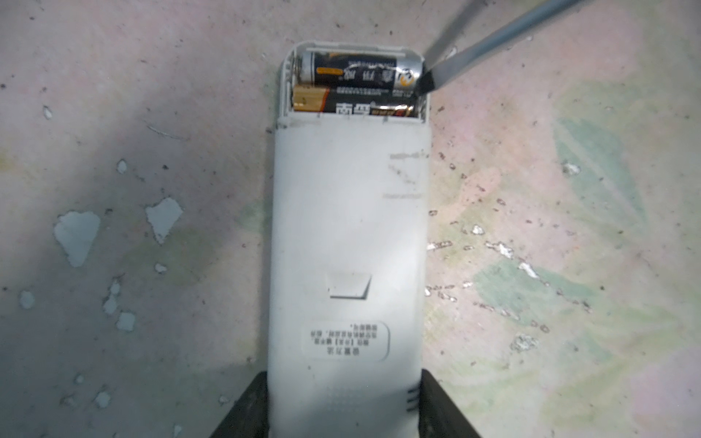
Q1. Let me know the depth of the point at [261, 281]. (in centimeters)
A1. 10 cm

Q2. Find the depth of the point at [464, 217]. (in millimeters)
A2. 98 mm

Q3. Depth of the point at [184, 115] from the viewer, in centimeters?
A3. 10 cm

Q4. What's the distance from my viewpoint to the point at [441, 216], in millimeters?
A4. 98 mm

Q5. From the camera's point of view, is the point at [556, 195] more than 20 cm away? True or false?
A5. false

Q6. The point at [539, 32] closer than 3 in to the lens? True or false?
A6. false

